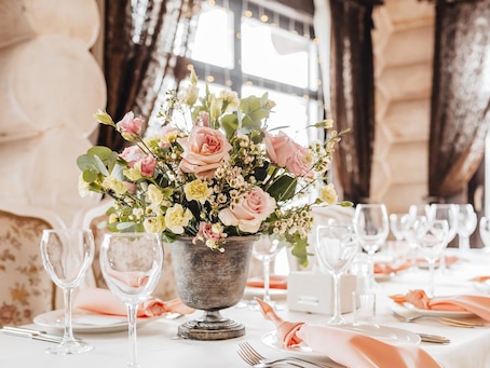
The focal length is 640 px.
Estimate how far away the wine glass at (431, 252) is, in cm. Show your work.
Opposite edges: (445, 220), (428, 295)
True size ≈ 20.6 cm
Apparent size = √((445 - 428)² + (295 - 220)²) = 77 px
Depth = focal length · true size / apparent size = 640 · 20.6 / 77 = 171.2 cm
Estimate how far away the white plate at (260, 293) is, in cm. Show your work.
Opposite edges: (243, 293), (286, 295)
True size ≈ 11.7 cm
Apparent size = √((286 - 243)² + (295 - 293)²) = 43 px
Depth = focal length · true size / apparent size = 640 · 11.7 / 43 = 174.1 cm
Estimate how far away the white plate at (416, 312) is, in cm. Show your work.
Opposite edges: (389, 304), (474, 316)
True size ≈ 18.4 cm
Apparent size = √((474 - 389)² + (316 - 304)²) = 86 px
Depth = focal length · true size / apparent size = 640 · 18.4 / 86 = 136.9 cm
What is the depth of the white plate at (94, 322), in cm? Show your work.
Opposite edges: (34, 317), (141, 326)
True size ≈ 22.0 cm
Apparent size = √((141 - 34)² + (326 - 317)²) = 107 px
Depth = focal length · true size / apparent size = 640 · 22.0 / 107 = 131.6 cm
